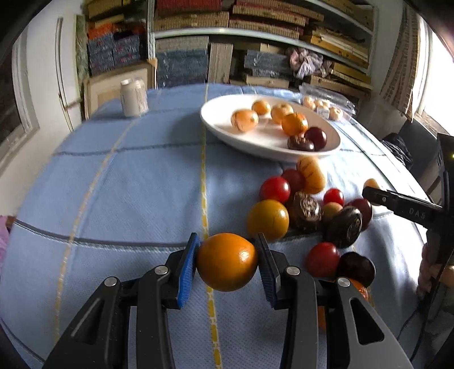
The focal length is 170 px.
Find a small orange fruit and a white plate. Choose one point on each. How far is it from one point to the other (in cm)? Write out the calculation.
Small orange fruit: at (227, 259), depth ≈ 9.0 cm
White plate: at (267, 132), depth ≈ 29.1 cm
Offset in the image plane ≈ 15.9 cm
Depth offset = 29.1 − 9.0 = 20.1 cm
Total distance = √(offset in the image plane² + depth offset²) = √(15.9² + 20.1²) = 25.6 cm
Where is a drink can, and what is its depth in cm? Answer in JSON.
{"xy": [133, 91], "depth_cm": 29.5}
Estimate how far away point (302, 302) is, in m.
0.05
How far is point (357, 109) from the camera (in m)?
1.22
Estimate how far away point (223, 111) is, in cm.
32.4
